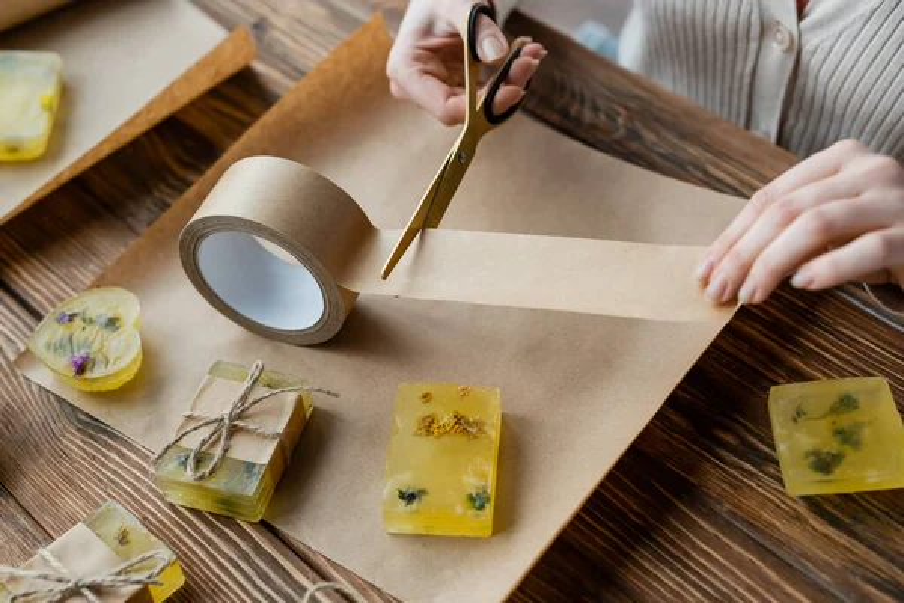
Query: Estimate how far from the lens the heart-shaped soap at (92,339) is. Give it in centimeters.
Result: Roughly 75.5 cm from the viewpoint.
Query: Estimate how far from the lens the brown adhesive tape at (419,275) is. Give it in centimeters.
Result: Roughly 73.1 cm from the viewpoint.
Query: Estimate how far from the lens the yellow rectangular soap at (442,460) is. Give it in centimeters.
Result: Roughly 70.1 cm from the viewpoint.
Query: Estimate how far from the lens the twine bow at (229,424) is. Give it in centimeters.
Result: Roughly 70.6 cm from the viewpoint.
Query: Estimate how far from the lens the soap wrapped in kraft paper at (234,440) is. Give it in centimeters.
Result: Roughly 70.6 cm from the viewpoint.
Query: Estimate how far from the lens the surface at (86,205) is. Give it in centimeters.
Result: Roughly 83.3 cm from the viewpoint.
